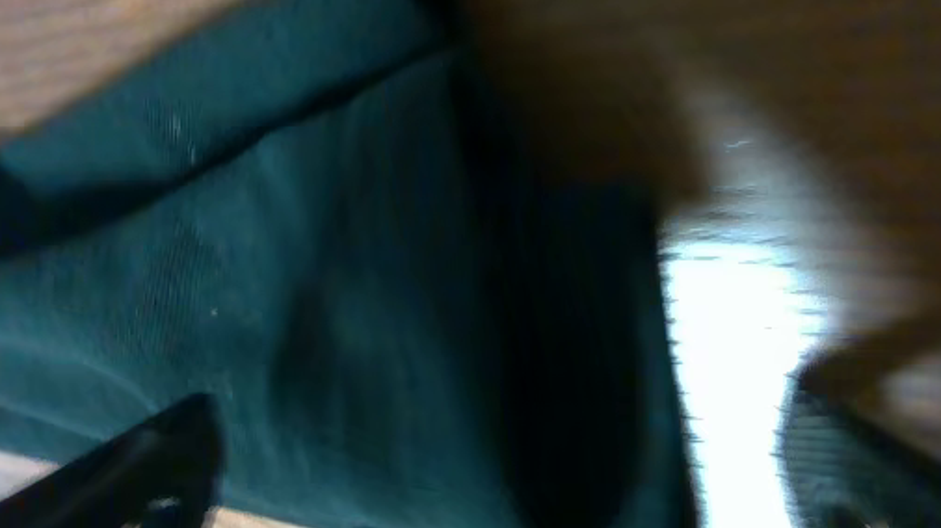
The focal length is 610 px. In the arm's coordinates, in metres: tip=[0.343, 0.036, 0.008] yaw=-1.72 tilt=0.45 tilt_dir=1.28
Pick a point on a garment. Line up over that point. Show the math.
Garment: at (274, 235)
Going straight down, the gripper lands at: (547, 364)
Offset right in the picture ≈ -0.044 m
Offset up in the picture ≈ 0.026 m
Picture right, in the arm's axes = (cos(yaw), sin(yaw)) = (cos(-1.72), sin(-1.72)) = (-0.149, -0.989)
Picture up, in the arm's axes = (-sin(yaw), cos(yaw)) = (0.989, -0.149)
Move = offset right × picture right + offset up × picture up = -0.044 × (-0.149, -0.989) + 0.026 × (0.989, -0.149) = (0.032, 0.040) m
New position = tip + move = (0.343, 0.036) + (0.032, 0.040) = (0.375, 0.076) m
Length of the move = √(0.032² + 0.040²) = 0.051 m
Already lined up (within 0.02 m)? 0.051 ≥ 0.02, so no
